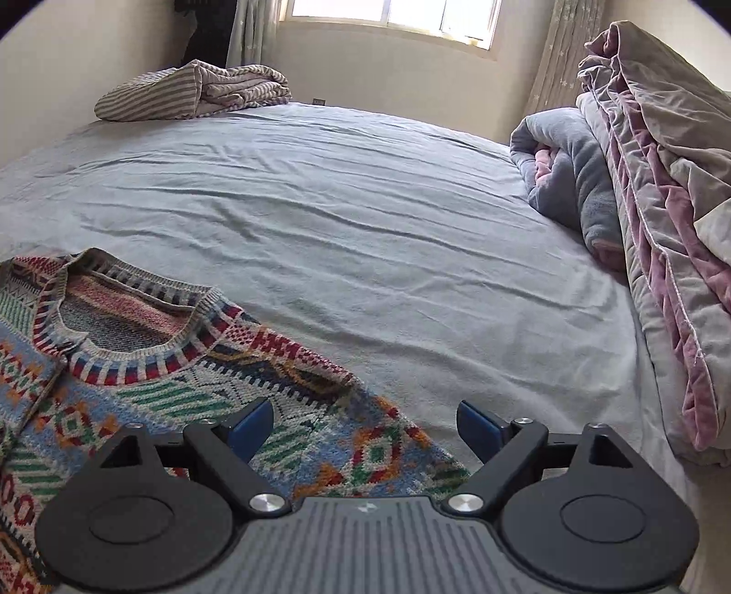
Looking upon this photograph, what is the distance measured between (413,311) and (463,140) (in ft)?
2.704

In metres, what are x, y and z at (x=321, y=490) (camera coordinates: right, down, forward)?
(-0.021, 0.075, 0.138)

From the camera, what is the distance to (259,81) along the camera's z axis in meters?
0.885

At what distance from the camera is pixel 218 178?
15.83 inches

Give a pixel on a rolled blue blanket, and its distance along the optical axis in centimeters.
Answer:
[570, 173], 47.2 centimeters

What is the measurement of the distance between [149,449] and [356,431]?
0.363ft

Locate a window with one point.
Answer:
[389,14]

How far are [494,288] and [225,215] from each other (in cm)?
28.6

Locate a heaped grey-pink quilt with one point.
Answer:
[662, 205]

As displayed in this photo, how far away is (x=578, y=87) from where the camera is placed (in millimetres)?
1322

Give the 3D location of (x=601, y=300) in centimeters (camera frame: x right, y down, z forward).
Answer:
(26.6, -2.4, 32.3)

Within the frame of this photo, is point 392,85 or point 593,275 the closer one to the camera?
point 593,275

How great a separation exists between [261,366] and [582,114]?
84.2 cm

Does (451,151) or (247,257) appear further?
(451,151)

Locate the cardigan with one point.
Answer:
(160,389)

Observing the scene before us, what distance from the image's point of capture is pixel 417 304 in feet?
0.887

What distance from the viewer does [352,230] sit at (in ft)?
1.135

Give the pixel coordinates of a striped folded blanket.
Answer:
[192, 93]

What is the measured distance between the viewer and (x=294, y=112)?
85.8 cm

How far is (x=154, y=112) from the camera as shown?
67.6 centimetres

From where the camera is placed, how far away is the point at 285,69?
5.560ft

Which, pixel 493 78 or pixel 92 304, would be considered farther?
pixel 493 78
